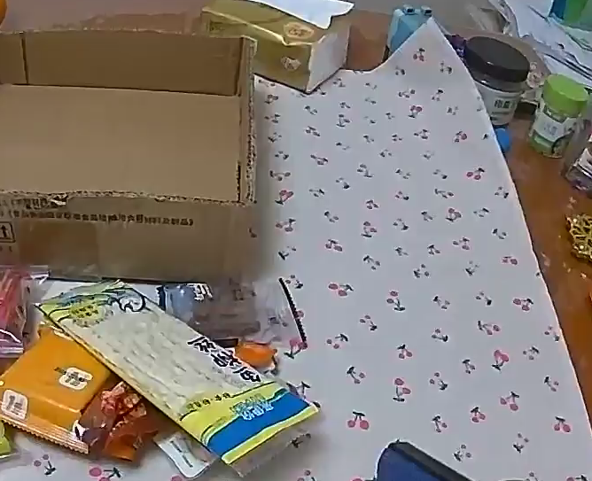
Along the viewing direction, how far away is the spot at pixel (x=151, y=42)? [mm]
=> 585 millimetres
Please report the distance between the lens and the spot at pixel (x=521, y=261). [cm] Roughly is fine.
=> 54 centimetres
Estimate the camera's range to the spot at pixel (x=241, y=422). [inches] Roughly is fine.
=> 13 inches
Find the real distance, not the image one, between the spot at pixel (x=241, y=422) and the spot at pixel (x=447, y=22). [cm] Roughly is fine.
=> 146 centimetres
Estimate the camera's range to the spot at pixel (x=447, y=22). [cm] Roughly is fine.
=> 157 centimetres
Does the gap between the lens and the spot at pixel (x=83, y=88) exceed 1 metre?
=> no
